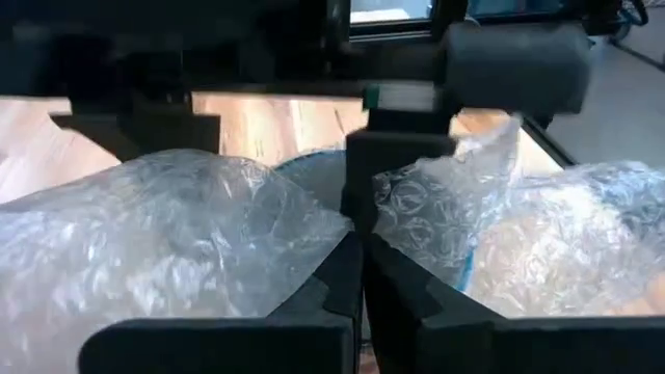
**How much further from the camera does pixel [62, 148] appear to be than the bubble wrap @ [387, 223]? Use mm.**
193 mm

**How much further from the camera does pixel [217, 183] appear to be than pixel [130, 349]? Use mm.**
80 mm

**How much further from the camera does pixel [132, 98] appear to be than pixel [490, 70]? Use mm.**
31 mm

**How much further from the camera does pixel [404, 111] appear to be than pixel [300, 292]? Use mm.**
28 mm

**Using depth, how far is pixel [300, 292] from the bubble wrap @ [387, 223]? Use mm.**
53 mm

